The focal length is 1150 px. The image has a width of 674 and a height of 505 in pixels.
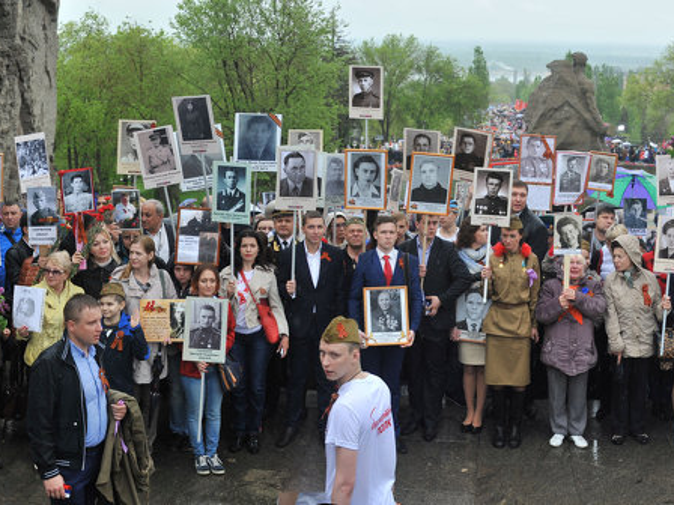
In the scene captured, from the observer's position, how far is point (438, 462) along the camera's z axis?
30.7 ft

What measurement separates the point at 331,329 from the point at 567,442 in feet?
16.4

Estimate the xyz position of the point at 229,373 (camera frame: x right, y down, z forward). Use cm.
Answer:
(-82, 96, 936)

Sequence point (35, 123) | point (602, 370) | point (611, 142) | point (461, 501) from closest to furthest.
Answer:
1. point (461, 501)
2. point (602, 370)
3. point (35, 123)
4. point (611, 142)

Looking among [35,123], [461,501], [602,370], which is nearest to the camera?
[461,501]

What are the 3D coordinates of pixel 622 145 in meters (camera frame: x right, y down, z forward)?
(17.73, -6.78, 70.09)

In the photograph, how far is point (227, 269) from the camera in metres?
9.70

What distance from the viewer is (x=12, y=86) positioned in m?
28.5

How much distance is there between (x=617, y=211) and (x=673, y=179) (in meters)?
1.03

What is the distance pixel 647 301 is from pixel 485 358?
58.3 inches

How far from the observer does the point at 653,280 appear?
9.45m

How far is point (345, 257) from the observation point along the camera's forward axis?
9.81 m

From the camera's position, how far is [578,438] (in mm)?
9591

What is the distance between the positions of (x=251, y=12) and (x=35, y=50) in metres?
14.0

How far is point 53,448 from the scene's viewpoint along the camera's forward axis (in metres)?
6.10

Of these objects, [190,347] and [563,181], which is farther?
[563,181]

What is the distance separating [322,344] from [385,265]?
13.7 feet

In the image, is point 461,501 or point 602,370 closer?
point 461,501

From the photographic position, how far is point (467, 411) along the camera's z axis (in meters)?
10.4

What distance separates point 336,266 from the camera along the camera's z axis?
9.76 m

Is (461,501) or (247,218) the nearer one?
(461,501)

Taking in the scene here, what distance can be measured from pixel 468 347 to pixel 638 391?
4.98 ft

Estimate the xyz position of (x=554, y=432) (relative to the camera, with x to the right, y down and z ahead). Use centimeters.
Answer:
(185, 155, 970)
